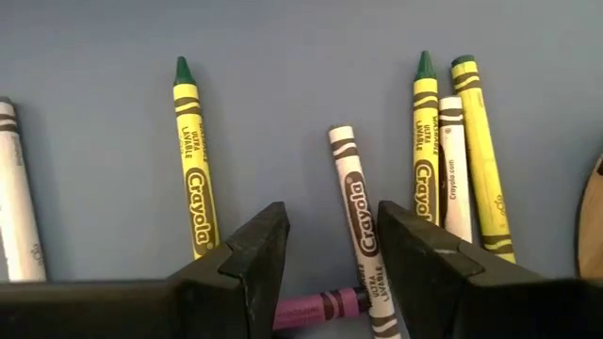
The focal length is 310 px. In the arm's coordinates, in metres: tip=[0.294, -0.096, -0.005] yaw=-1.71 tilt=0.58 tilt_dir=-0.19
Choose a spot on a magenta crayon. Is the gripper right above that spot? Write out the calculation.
Magenta crayon: at (306, 311)
Going straight down, the gripper lands at: (330, 221)
Error right in the picture ≈ -0.009 m
Error up in the picture ≈ -0.030 m
Picture right, in the arm's axes = (cos(yaw), sin(yaw)) = (cos(-1.71), sin(-1.71)) = (-0.139, -0.990)
Picture up, in the arm's axes = (-sin(yaw), cos(yaw)) = (0.990, -0.139)
Move = error right * picture right + error up * picture up = -0.009 * (-0.139, -0.990) + (-0.030) * (0.990, -0.139) = (-0.028, 0.013) m
Target = tip + move = (0.294, -0.096) + (-0.028, 0.013) = (0.266, -0.083) m
Length of the move = sqrt((-0.028)^2 + 0.013^2) = 0.031 m
Lined up (within 0.02 m)? 0.031 >= 0.02, so no
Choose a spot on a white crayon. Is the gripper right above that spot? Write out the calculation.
White crayon: at (373, 276)
Going straight down, the gripper lands at: (330, 221)
Error right in the picture ≈ 0.014 m
Error up in the picture ≈ -0.018 m
Picture right, in the arm's axes = (cos(yaw), sin(yaw)) = (cos(-1.71), sin(-1.71)) = (-0.139, -0.990)
Picture up, in the arm's axes = (-sin(yaw), cos(yaw)) = (0.990, -0.139)
Move = error right * picture right + error up * picture up = 0.014 * (-0.139, -0.990) + (-0.018) * (0.990, -0.139) = (-0.020, -0.011) m
Target = tip + move = (0.294, -0.096) + (-0.020, -0.011) = (0.274, -0.107) m
Length of the move = sqrt((-0.020)^2 + (-0.011)^2) = 0.023 m
Lined up (within 0.02 m)? 0.023 >= 0.02, so no
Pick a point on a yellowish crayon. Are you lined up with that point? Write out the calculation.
Yellowish crayon: at (465, 75)
Going straight down, the gripper lands at: (330, 221)
Error right in the picture ≈ 0.051 m
Error up in the picture ≈ 0.054 m
Picture right, in the arm's axes = (cos(yaw), sin(yaw)) = (cos(-1.71), sin(-1.71)) = (-0.139, -0.990)
Picture up, in the arm's axes = (-sin(yaw), cos(yaw)) = (0.990, -0.139)
Move = error right * picture right + error up * picture up = 0.051 * (-0.139, -0.990) + 0.054 * (0.990, -0.139) = (0.046, -0.058) m
Target = tip + move = (0.294, -0.096) + (0.046, -0.058) = (0.340, -0.154) m
Length of the move = sqrt(0.046^2 + (-0.058)^2) = 0.074 m
Lined up (within 0.02 m)? 0.074 >= 0.02, so no
